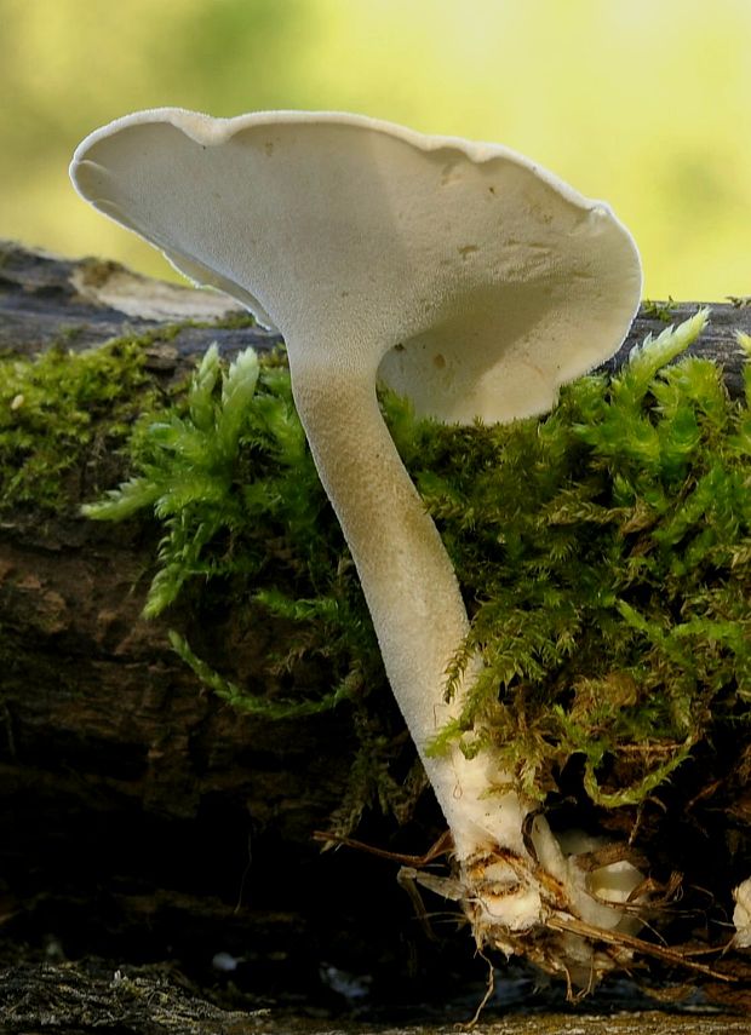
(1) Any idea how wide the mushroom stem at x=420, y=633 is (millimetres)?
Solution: Roughly 6 millimetres.
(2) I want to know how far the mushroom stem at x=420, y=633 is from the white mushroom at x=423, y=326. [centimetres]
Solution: Roughly 2 centimetres.
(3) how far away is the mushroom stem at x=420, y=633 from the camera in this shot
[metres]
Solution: Roughly 0.10 metres.
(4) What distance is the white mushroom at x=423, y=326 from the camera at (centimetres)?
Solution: Roughly 10 centimetres.
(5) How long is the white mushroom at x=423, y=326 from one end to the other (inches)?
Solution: Roughly 2 inches.
